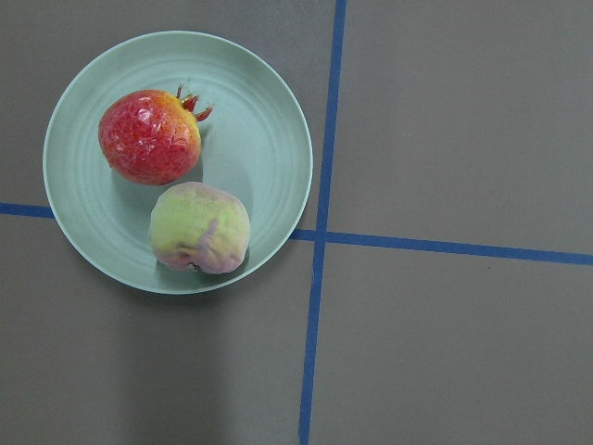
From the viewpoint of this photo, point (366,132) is 41cm away.
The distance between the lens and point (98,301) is 38cm.
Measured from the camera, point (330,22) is 41cm away.
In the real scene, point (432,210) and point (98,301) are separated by 32cm, point to point.
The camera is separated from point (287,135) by 39cm.
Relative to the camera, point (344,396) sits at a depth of 39cm.
